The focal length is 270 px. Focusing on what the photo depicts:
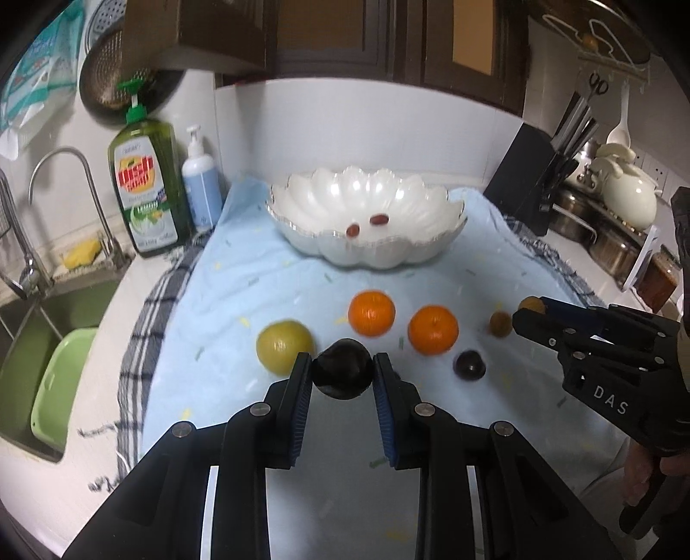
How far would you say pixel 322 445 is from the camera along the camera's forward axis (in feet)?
0.56

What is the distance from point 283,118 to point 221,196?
0.606 feet

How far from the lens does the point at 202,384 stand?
0.20 m

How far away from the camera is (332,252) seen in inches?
11.20

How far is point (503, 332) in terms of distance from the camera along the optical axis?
0.797 feet

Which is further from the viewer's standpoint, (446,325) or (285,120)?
(285,120)

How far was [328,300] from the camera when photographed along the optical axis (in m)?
0.29

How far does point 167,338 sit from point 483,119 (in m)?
0.71

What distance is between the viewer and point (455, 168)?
0.53 meters

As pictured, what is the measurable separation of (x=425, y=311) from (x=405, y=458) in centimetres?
18.5

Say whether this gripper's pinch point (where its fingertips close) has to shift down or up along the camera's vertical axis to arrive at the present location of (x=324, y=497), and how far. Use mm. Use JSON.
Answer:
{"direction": "down", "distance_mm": 102}

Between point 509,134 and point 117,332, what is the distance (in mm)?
863

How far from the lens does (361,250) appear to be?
27.3 cm

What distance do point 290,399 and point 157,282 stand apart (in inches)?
12.79

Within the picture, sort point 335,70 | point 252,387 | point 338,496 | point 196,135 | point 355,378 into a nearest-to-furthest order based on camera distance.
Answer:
point 355,378, point 338,496, point 252,387, point 196,135, point 335,70

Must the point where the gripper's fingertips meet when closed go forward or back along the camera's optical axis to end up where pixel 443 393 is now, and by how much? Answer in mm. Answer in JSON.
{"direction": "forward", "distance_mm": 73}

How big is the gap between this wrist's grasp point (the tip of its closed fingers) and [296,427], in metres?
0.06

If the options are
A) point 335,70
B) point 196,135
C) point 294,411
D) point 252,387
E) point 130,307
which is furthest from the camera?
point 335,70

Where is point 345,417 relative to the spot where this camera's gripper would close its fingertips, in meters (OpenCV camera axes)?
(0.003, 0.061, 0.059)

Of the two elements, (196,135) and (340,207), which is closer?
(196,135)

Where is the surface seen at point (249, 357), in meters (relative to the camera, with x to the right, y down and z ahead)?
(-0.083, 0.059, 0.225)

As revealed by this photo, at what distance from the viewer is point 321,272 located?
32.3cm

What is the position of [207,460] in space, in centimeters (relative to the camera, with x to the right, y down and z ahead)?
(-4.0, 4.9, 5.9)

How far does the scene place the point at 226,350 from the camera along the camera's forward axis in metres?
0.23

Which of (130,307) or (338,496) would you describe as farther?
(130,307)

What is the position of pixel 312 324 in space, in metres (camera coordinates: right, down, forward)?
(-0.029, 0.032, 0.261)

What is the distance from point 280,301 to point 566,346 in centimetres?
26.0
